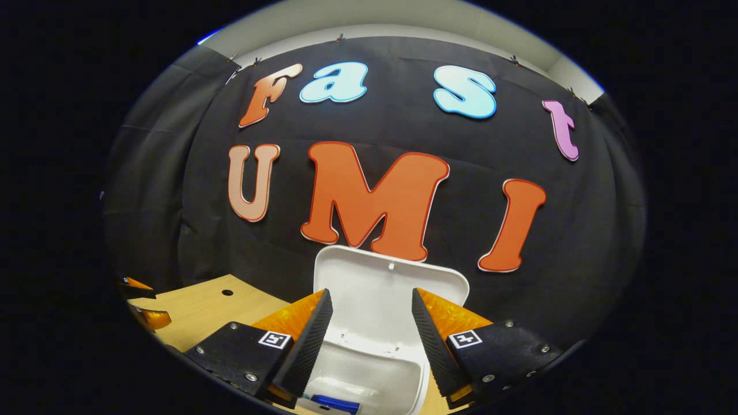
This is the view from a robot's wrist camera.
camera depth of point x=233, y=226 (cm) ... 60.3
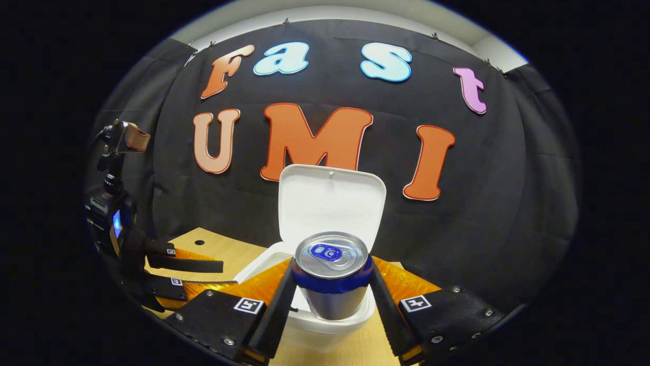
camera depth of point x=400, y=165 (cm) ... 48.3
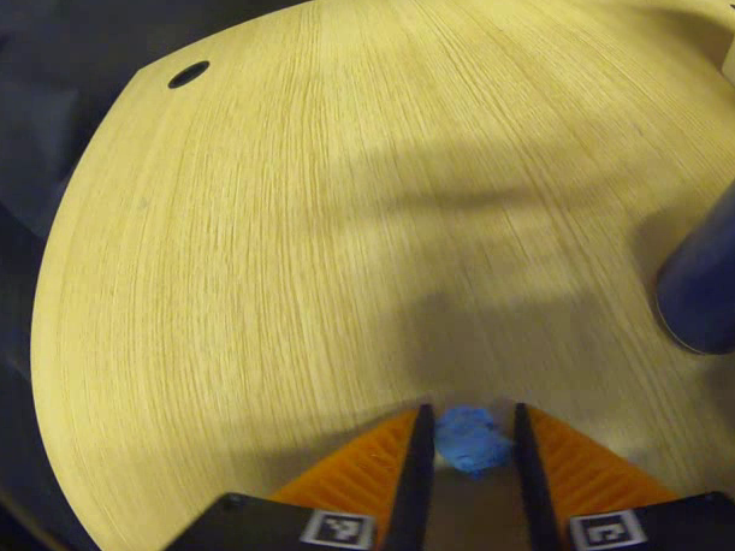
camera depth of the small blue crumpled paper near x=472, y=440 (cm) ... 12.8
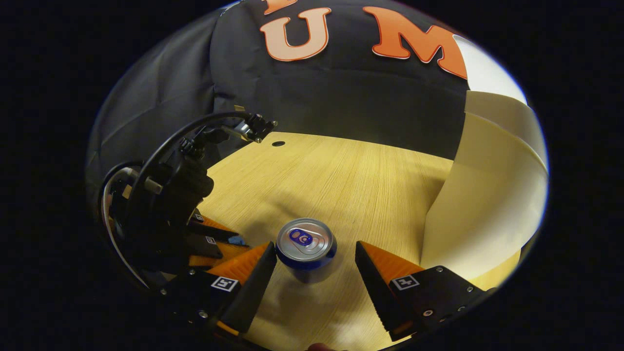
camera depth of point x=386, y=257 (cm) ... 10.6
